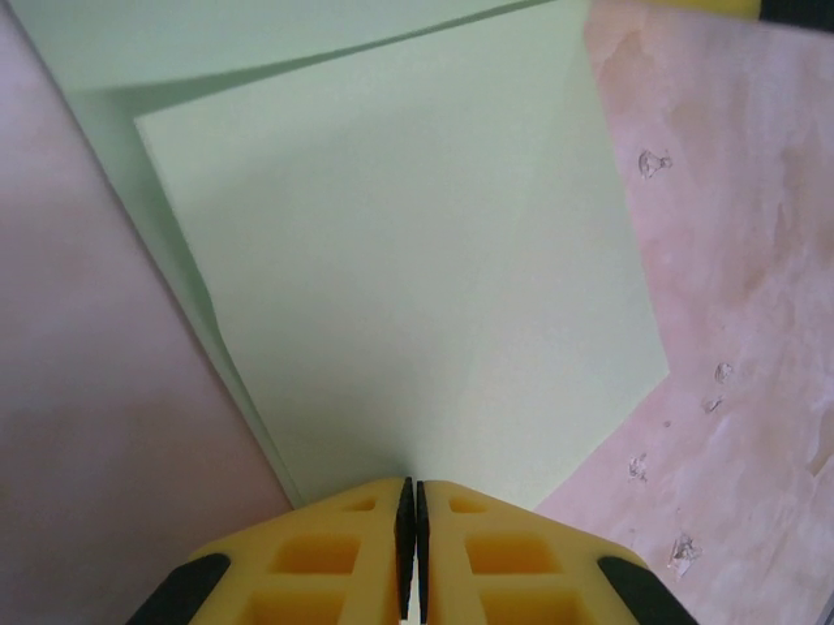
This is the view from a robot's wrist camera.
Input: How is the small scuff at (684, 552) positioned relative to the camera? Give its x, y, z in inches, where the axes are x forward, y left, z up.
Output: (6.0, -3.3, -2.8)
